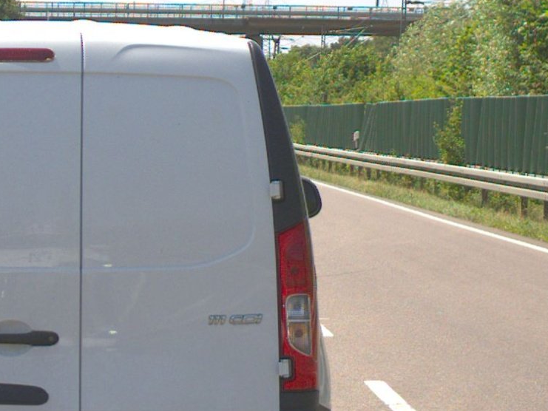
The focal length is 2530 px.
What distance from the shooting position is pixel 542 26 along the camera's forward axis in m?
51.3

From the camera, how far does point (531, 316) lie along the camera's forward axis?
19.6 m

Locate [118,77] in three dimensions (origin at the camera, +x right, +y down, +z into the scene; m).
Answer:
(-0.43, -0.36, 7.09)

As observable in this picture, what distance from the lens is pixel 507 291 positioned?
22.2m

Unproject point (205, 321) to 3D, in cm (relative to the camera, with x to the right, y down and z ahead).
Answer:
(-19, 32, 710)

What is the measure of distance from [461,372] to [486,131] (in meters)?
30.7

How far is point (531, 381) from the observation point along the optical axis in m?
14.9

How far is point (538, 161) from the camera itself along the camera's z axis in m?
40.2

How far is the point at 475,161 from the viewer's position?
4576 cm

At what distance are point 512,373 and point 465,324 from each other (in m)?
3.53

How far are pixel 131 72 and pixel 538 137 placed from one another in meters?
33.3

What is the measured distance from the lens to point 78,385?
280 inches

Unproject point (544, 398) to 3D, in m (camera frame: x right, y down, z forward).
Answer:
(1.47, 1.05, 13.93)

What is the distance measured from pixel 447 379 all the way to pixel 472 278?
9.66 m

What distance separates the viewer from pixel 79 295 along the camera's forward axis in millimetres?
7039

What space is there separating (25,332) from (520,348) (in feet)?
33.3

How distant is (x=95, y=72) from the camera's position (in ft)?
23.4
